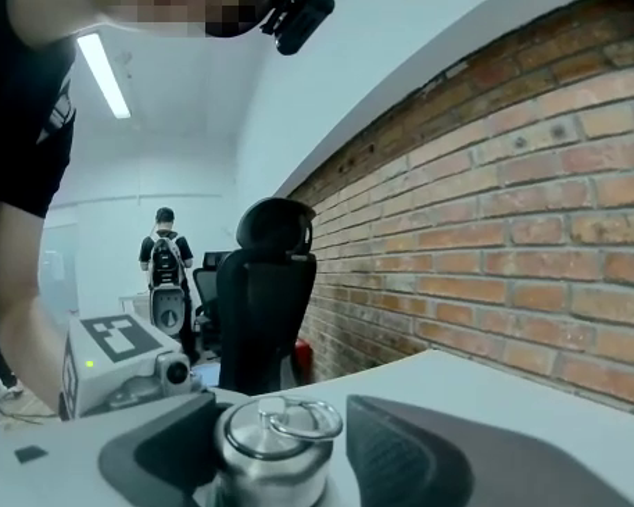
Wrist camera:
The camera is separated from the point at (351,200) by 85.0 centimetres.
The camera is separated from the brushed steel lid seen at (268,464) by 5.6 centimetres.
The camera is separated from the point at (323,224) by 103.7 centimetres.
